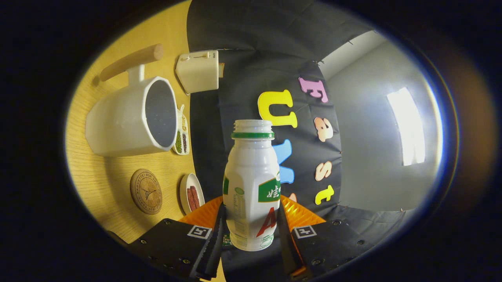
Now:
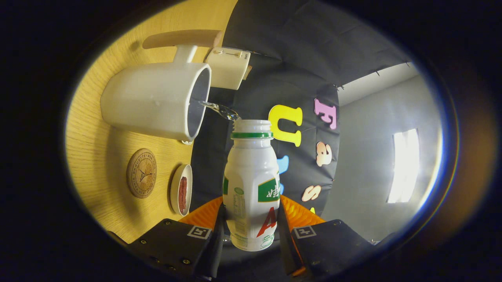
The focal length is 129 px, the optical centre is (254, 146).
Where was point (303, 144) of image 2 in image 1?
[300, 124]
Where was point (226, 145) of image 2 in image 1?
[225, 145]
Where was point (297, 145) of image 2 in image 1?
[294, 126]
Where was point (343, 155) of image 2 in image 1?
[343, 125]
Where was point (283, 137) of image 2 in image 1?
[278, 122]
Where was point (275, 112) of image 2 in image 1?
[264, 100]
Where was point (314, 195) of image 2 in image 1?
[327, 172]
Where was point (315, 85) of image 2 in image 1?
[295, 65]
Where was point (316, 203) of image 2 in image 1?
[331, 180]
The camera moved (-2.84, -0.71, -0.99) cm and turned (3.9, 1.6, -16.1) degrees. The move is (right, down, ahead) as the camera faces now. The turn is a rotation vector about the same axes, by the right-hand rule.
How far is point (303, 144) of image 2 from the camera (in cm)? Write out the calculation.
In image 1: (300, 124)
Lens distortion: small
With the camera's turn undone = (300, 124) rotated by (-3.9, -1.6, 16.1) degrees = (299, 146)
Parallax in x = 299 - 303 = -4 px, too small to triangulate
Depth: about 106.6 cm
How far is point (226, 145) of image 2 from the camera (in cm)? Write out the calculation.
In image 1: (225, 145)
Lens distortion: small
With the camera's turn undone = (225, 145) rotated by (-3.9, -1.6, 16.1) degrees = (221, 145)
Parallax in x = 221 - 226 = -5 px, too small to triangulate
Depth: about 82.7 cm
